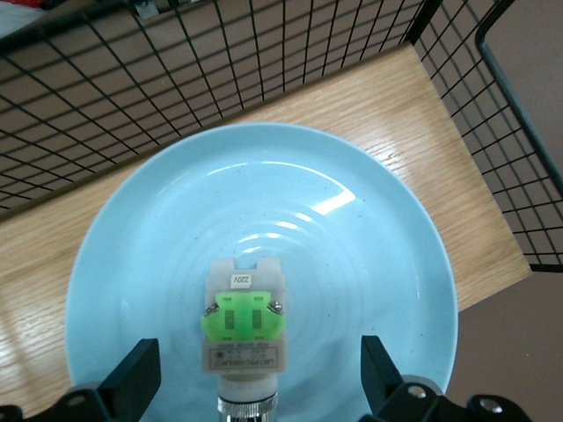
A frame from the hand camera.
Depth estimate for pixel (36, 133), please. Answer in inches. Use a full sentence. The distance between the lens and pixel (36, 133) is 13.9 inches.
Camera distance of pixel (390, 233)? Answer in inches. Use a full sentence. The distance from the camera to pixel (390, 233) is 7.1 inches.
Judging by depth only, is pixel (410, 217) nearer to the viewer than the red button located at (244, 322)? no
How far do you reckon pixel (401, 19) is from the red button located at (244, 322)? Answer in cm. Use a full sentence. Pixel (401, 19) and the red button located at (244, 322) are 37.5 centimeters apart.
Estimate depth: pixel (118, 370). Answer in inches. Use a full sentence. From the viewpoint of this photo, pixel (118, 370) is 4.8 inches away.
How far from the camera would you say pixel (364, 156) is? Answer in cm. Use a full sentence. Along the camera's viewing axis, pixel (364, 156) is 17.7 centimeters out.
